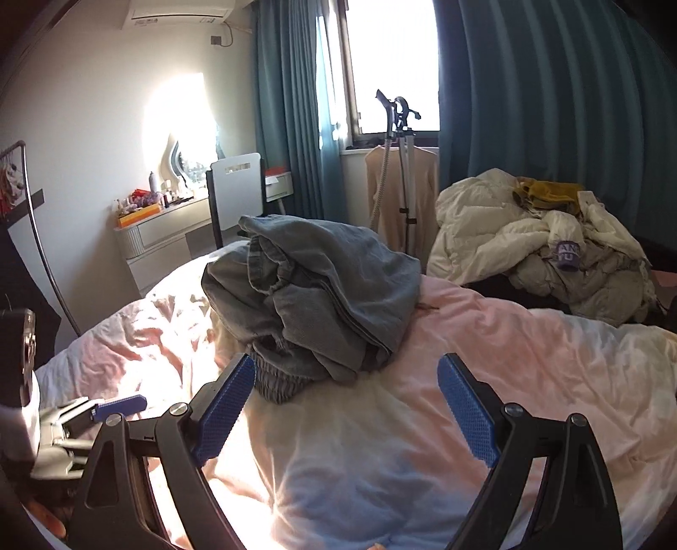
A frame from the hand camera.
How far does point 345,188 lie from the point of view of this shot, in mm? Estimated at 1565 mm.
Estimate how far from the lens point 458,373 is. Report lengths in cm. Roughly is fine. Roughly 9 cm from the viewpoint.
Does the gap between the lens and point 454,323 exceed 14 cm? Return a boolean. True
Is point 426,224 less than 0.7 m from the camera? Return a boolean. False
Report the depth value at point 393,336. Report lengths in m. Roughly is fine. Estimated at 0.31 m.
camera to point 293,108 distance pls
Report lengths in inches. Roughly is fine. Estimated at 53 in.
